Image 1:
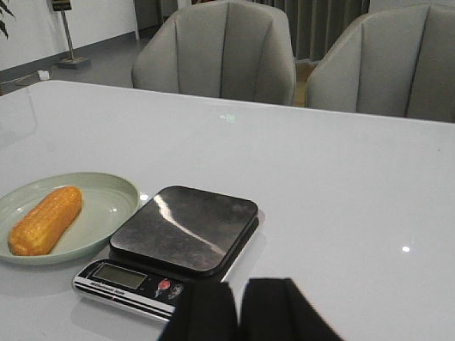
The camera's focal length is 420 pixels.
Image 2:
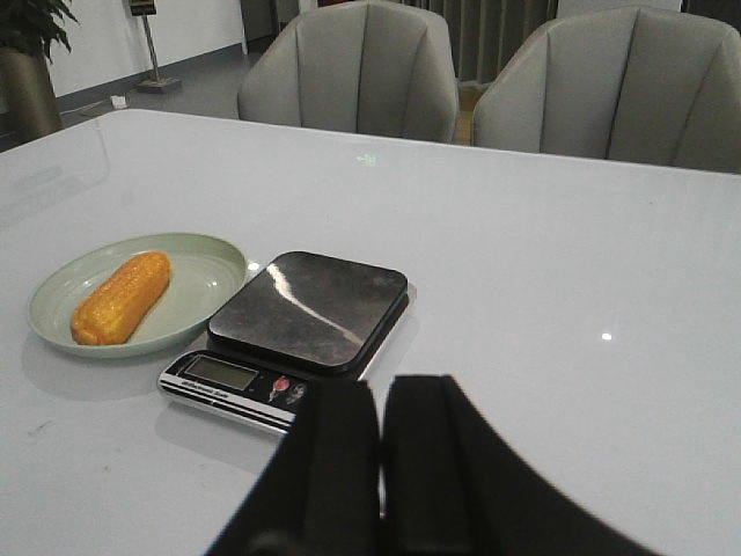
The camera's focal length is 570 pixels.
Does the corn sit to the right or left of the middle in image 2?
left
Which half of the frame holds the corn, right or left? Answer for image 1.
left
